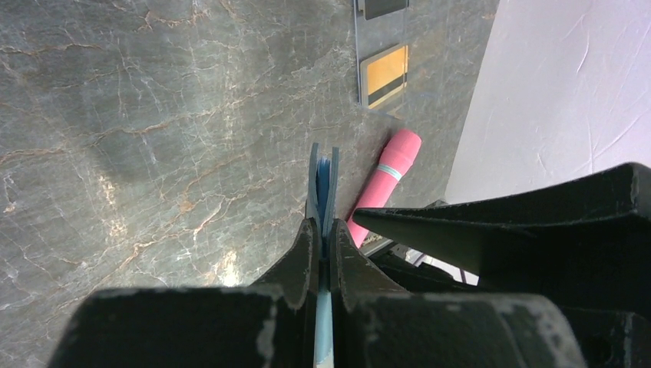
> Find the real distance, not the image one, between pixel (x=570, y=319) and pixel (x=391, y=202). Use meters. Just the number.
0.477
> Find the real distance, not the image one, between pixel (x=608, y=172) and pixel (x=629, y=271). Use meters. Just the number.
0.034
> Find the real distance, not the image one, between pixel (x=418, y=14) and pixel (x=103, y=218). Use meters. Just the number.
0.426
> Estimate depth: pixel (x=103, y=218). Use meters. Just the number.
0.227
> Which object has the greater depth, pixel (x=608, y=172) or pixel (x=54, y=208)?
pixel (x=54, y=208)
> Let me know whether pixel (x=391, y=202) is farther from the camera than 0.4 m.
yes
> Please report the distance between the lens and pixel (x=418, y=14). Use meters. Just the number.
0.438
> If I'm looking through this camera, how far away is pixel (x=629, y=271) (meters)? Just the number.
0.106
